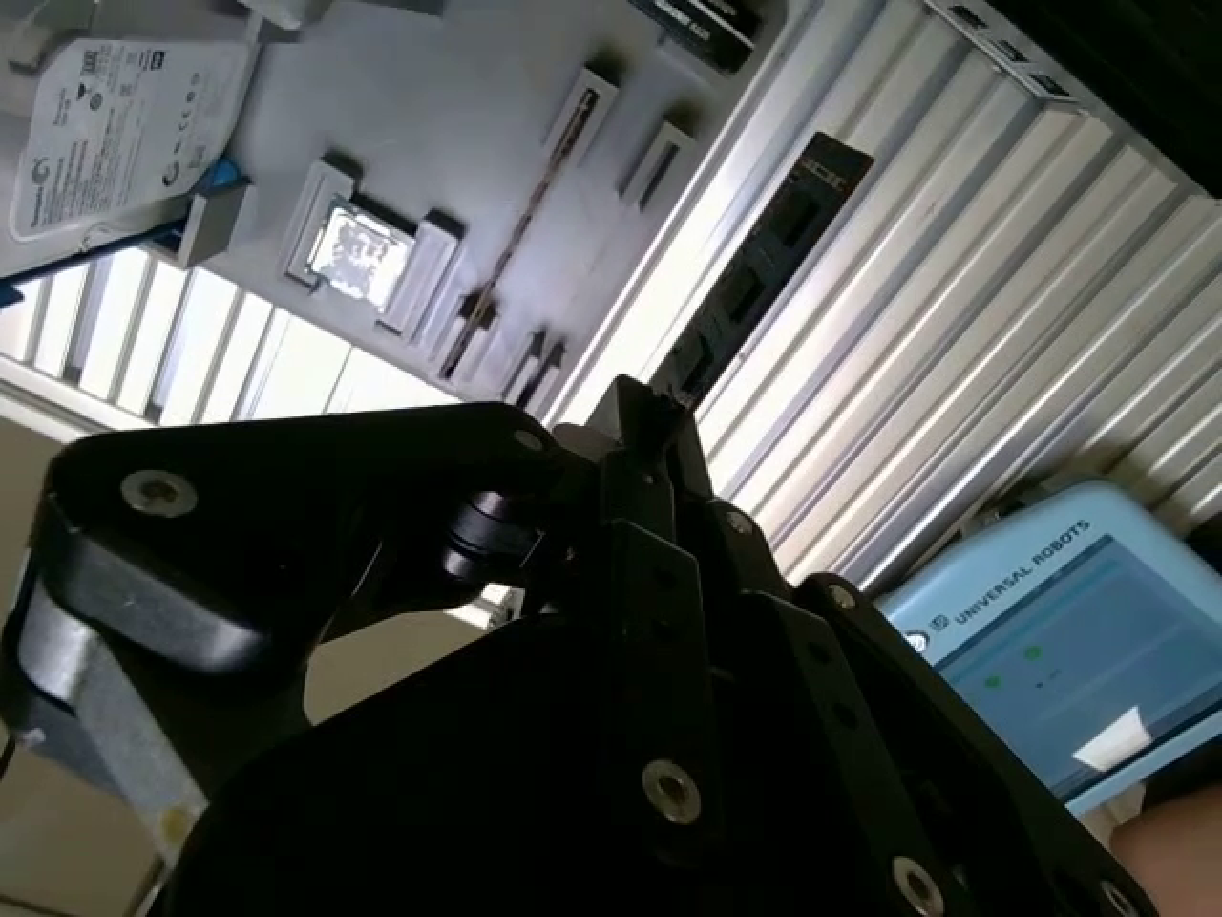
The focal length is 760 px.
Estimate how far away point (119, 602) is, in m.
0.07
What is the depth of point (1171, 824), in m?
0.67
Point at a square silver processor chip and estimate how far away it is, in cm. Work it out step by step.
Position in the image: (358, 256)
Opposite edges: (319, 234), (401, 275)
Span in the image = sqrt((401 - 319)^2 + (275 - 234)^2) = 92 px
True span: about 3.7 cm
Depth = focal length * true span / span in the image = 760 * 3.7 / 92 = 30.6 cm
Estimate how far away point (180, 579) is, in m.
0.07
